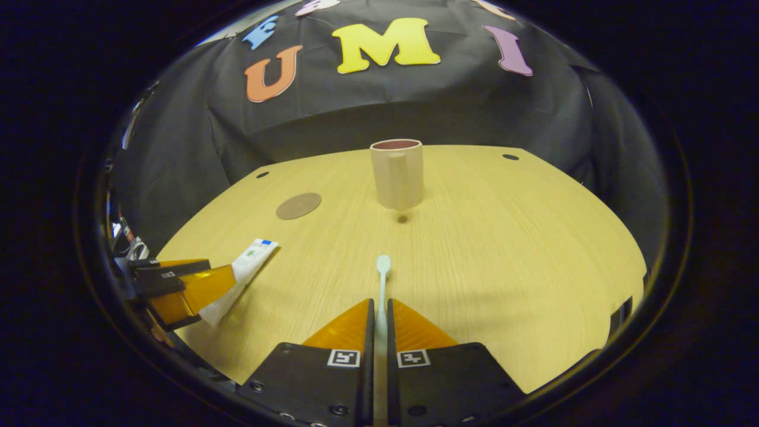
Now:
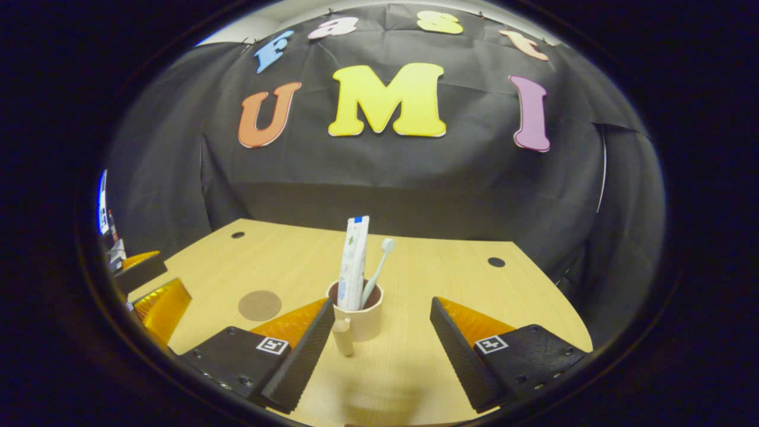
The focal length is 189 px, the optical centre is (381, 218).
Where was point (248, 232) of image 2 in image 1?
[272, 170]
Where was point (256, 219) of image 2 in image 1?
[276, 162]
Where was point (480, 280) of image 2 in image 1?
[502, 168]
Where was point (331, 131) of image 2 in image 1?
[340, 71]
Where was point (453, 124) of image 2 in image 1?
[445, 55]
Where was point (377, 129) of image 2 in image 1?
[381, 63]
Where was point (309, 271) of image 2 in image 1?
[343, 174]
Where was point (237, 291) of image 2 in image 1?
[273, 204]
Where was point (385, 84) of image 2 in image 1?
[380, 33]
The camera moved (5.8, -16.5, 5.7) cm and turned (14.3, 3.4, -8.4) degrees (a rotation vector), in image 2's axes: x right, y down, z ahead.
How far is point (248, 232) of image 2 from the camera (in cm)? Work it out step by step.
Same point in image 1: (272, 170)
Lens distortion: too large to triangulate
Depth by eye ≈ 55.9 cm
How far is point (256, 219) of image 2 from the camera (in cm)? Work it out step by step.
Same point in image 1: (276, 162)
Lens distortion: too large to triangulate
Depth by eye ≈ 64.9 cm
